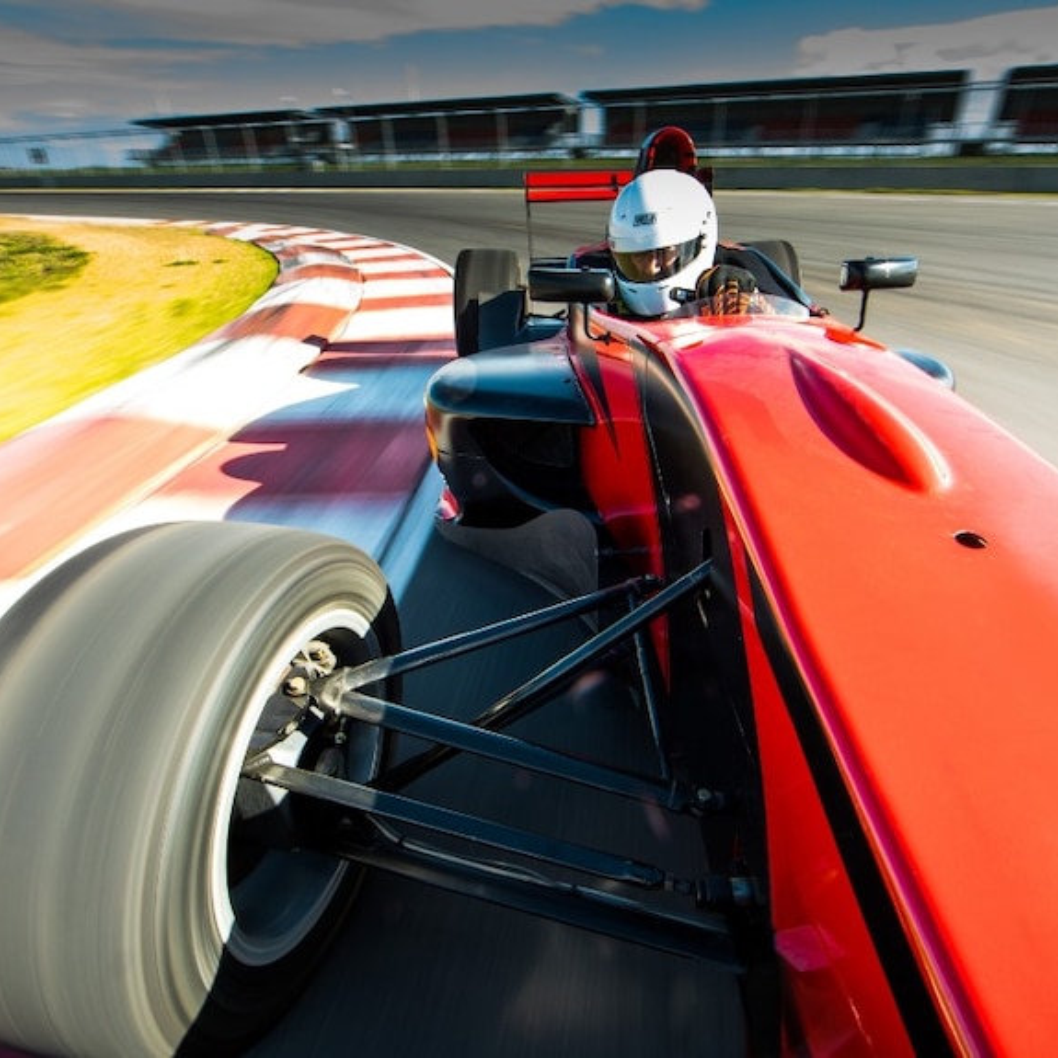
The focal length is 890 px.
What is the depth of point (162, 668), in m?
1.179
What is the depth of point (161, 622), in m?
1.214
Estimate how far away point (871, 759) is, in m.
1.001
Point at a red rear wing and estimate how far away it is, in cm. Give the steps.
Position in the image: (575, 184)
Endpoints: (525, 188), (633, 177)
Size in pixels = √((633 − 525)² + (188 − 177)²) = 109 px
Actual size ≈ 38.3 cm
Distance = focal length × actual size ÷ size in pixels = 890 × 38.3 ÷ 109 = 312.7 cm
